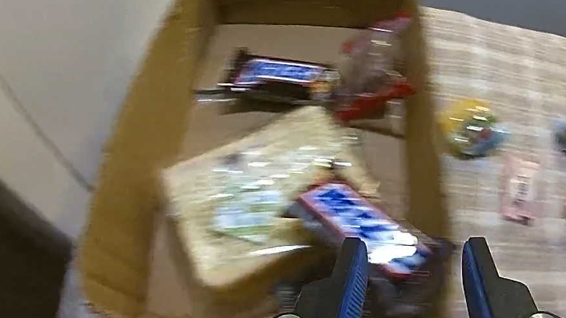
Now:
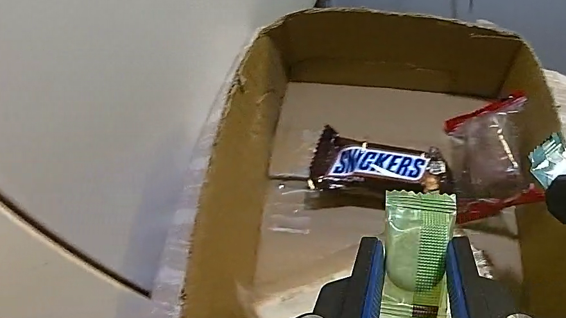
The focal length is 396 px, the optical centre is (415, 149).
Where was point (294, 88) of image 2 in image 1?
[225, 27]
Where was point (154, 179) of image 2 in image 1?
[106, 95]
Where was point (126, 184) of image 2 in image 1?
[83, 92]
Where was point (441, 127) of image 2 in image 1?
[340, 49]
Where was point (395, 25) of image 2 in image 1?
out of view
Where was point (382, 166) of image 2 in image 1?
[283, 73]
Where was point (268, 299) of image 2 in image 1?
[175, 165]
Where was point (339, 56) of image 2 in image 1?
out of view
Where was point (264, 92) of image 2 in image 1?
[196, 26]
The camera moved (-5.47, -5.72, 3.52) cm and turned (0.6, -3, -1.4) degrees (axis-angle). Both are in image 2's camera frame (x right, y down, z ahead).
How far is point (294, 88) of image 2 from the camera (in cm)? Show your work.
In image 1: (225, 27)
Lens distortion: too large to triangulate
Depth by eye ≈ 25.5 cm
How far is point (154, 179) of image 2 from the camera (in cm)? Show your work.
In image 1: (106, 95)
Lens distortion: too large to triangulate
Depth by eye ≈ 18.8 cm
